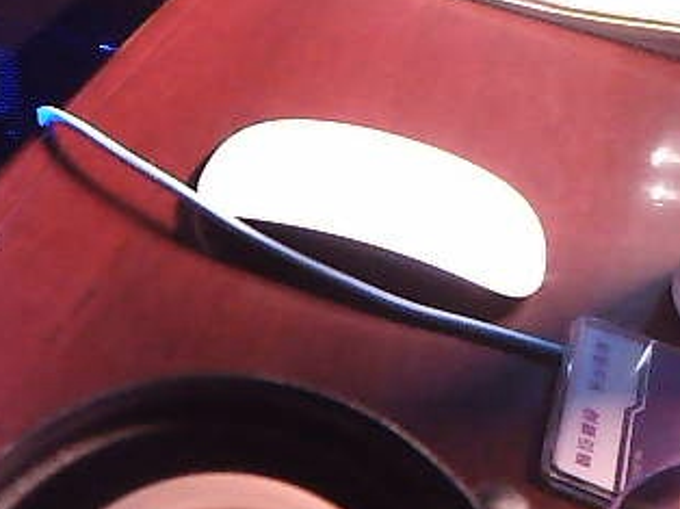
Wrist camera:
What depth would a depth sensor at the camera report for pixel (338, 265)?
0.304 m
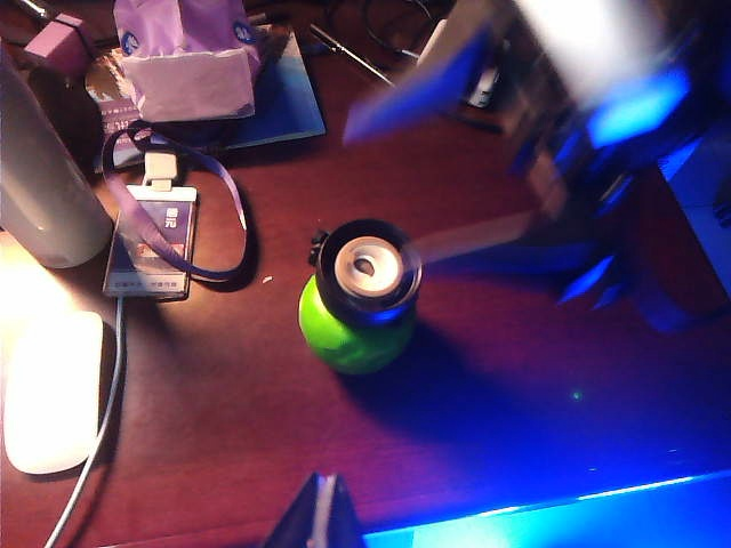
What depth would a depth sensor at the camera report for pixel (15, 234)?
0.379 m
